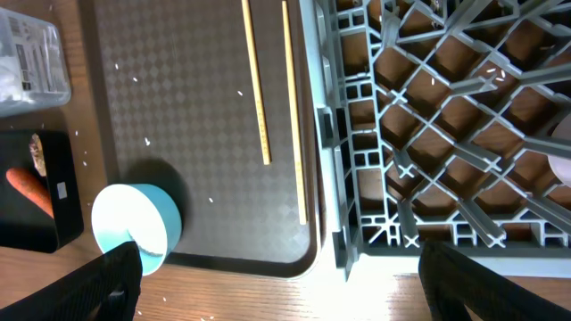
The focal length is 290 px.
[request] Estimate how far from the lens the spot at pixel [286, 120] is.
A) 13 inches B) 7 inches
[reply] A
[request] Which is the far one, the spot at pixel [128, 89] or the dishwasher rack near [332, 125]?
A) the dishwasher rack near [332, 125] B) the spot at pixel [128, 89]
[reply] B
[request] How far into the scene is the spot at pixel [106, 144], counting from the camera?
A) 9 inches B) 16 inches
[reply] B
